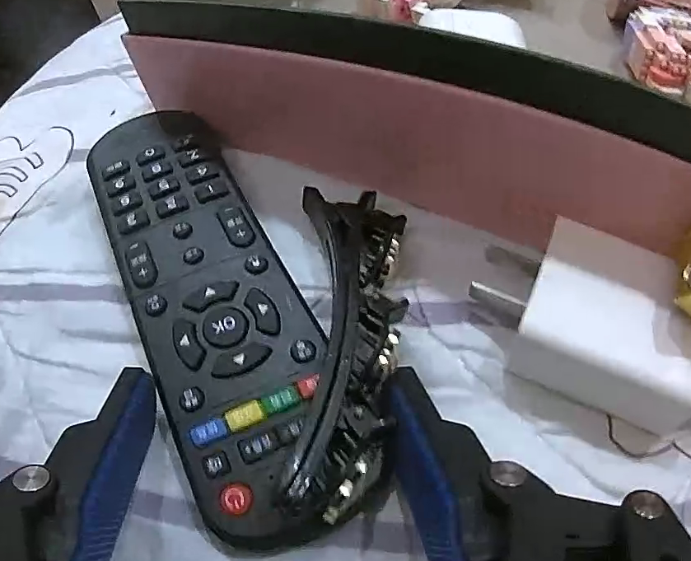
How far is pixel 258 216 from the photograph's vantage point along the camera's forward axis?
0.157 m

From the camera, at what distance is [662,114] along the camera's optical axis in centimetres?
9.0

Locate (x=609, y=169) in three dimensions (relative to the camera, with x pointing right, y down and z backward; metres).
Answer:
(0.063, -0.025, -0.106)

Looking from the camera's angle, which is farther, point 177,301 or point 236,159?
point 236,159

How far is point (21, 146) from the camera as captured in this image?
193mm

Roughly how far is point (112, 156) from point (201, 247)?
0.058m

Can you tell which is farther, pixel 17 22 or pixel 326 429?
pixel 17 22

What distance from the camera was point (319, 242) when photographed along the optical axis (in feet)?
0.480

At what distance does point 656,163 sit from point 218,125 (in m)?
0.141

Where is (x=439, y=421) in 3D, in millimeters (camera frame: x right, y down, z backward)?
(19, 28, -98)

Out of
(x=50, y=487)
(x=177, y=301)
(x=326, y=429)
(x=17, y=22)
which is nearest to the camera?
(x=50, y=487)

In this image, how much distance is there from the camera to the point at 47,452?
11.6cm

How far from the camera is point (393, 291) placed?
138 mm

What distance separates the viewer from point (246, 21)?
0.128 metres

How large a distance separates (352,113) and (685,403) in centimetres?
11.4

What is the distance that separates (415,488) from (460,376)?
37mm

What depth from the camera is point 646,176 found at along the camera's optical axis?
10.2 centimetres

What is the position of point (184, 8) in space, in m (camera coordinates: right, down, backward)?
(-0.047, -0.084, -0.134)

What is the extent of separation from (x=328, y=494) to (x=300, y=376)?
0.095 ft

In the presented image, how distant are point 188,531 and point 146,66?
154 millimetres

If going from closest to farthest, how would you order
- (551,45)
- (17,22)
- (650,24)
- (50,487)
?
(50,487), (650,24), (551,45), (17,22)

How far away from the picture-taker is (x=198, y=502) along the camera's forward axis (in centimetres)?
10.2

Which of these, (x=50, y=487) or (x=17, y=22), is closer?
(x=50, y=487)
